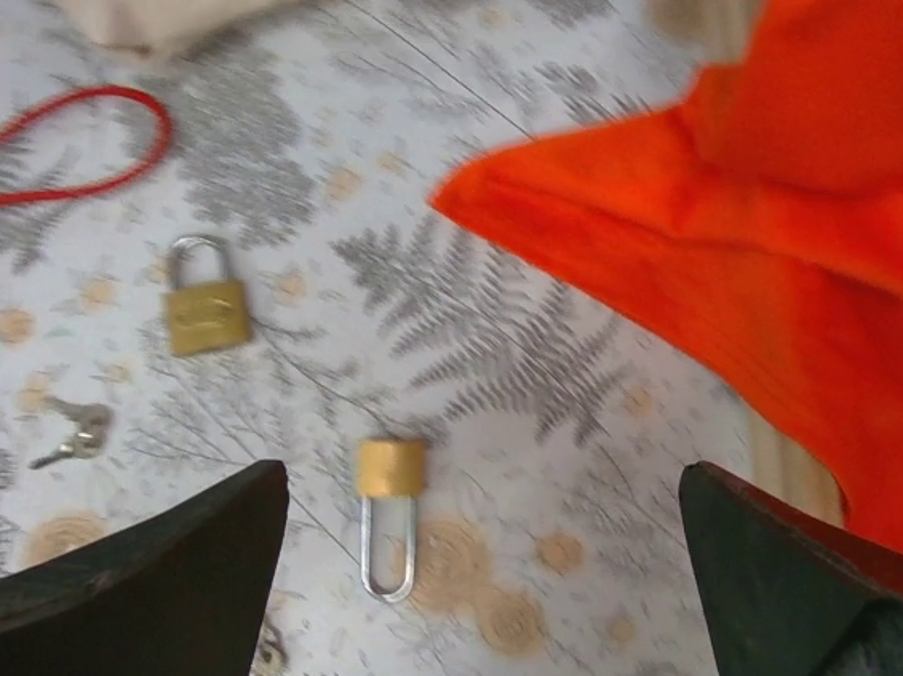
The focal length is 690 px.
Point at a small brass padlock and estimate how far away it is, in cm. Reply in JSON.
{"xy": [205, 307], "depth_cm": 32.4}
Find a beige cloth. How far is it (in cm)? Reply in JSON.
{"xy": [163, 32], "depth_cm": 31.8}
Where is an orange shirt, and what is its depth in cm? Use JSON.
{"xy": [868, 224], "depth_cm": 28.6}
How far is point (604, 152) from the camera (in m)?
0.32
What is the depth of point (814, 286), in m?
0.29
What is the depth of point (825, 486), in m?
0.28
